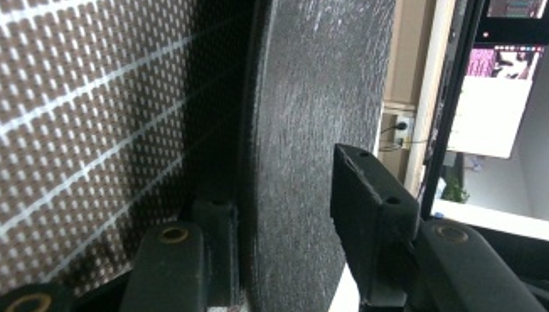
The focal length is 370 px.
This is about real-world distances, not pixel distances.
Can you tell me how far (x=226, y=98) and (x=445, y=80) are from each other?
1.272m

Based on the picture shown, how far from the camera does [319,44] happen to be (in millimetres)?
127

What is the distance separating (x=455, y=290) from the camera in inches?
2.12

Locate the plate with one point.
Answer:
(315,117)

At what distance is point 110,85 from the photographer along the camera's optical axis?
62 mm

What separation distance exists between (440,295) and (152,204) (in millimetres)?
58

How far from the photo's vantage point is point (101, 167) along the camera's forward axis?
6.4 cm

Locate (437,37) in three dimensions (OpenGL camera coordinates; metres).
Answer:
(0.497, 0.362, -1.131)

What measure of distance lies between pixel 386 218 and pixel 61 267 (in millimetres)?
60

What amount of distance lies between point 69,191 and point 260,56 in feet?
0.128

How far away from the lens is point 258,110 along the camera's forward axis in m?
0.064

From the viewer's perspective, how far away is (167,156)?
8.2cm

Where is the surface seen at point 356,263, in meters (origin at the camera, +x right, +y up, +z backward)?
(0.019, -0.025, -0.086)

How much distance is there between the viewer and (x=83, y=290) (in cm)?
6.0

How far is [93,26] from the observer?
57 millimetres

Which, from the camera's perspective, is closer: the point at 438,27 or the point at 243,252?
the point at 243,252

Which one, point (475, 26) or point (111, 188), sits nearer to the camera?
point (111, 188)
